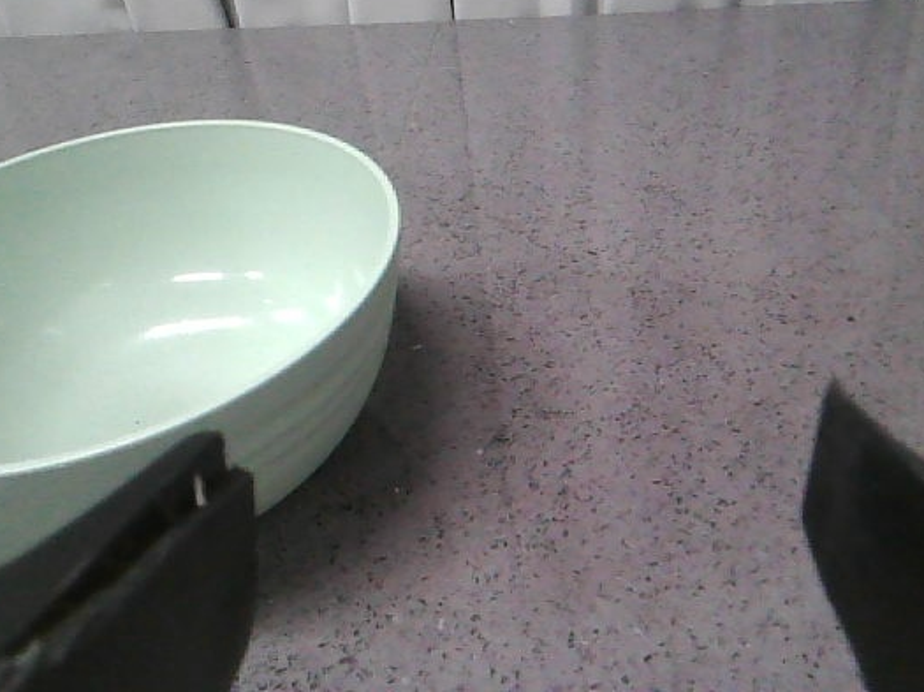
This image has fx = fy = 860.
**Question:** sideways move needed to align with the bowl @ <166, 282>?
**Answer:** left: 6.2 inches

**Question:** Is the gripper going to be short of the bowl @ <166, 282> even after moving 4 inches in the direction it points? Return a boolean.
**Answer:** true

